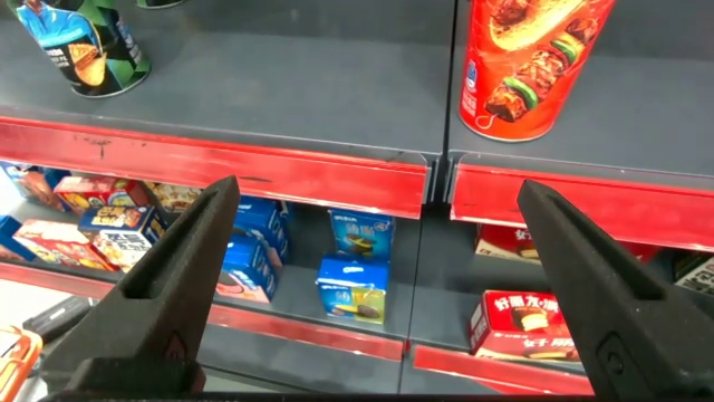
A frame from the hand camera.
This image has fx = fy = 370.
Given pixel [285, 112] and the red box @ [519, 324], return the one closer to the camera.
Pixel [285, 112]
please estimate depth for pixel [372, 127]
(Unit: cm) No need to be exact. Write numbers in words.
Twenty-six centimetres
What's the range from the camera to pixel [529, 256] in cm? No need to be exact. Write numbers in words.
Fifty-nine centimetres
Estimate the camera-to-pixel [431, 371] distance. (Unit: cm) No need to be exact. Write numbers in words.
Fifty-eight centimetres
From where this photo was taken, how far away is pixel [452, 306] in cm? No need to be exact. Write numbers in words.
Fifty-six centimetres
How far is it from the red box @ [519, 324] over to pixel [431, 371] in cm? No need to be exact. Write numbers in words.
Twenty centimetres
